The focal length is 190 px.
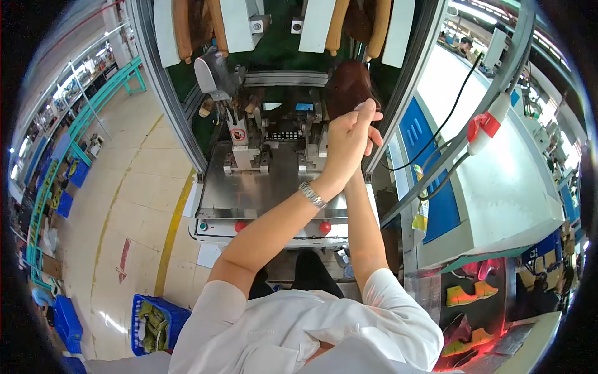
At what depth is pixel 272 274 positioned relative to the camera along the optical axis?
1242 millimetres

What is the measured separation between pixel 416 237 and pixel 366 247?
1.862 ft

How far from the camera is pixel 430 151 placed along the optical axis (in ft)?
2.338

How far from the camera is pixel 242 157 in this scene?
667 millimetres

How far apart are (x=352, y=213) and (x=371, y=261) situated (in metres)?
0.127

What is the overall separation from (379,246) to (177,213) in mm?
1728

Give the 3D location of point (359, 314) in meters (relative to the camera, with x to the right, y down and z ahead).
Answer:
(0.093, 0.199, 0.250)

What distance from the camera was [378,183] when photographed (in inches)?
71.57

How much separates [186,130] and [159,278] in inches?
58.26

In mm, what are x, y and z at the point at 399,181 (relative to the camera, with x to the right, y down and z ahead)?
(525, -43, 931)

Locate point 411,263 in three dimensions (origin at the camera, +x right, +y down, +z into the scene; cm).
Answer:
(50.4, 33.6, 72.5)

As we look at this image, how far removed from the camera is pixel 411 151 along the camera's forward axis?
0.906 m

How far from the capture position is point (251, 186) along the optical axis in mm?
813

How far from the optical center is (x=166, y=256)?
1316mm

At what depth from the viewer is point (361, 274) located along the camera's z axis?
38.9 centimetres

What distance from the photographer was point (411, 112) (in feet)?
3.042
